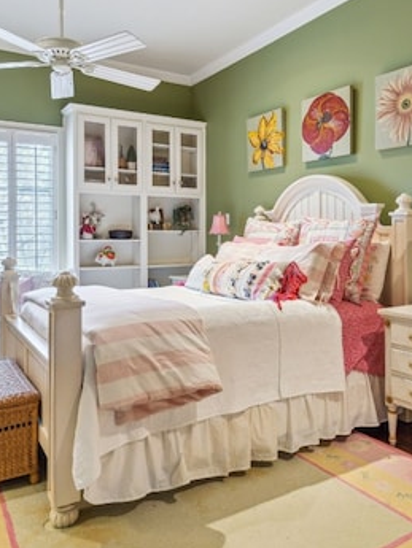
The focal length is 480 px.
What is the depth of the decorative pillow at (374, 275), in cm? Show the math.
Edges: (381, 241), (372, 300)
Real span ≈ 38.0 cm
Span in the image = sqrt((381 - 372)^2 + (300 - 241)^2) = 60 px
Distance from the camera = focal length * real span / span in the image = 480 * 38.0 / 60 = 304.0 cm
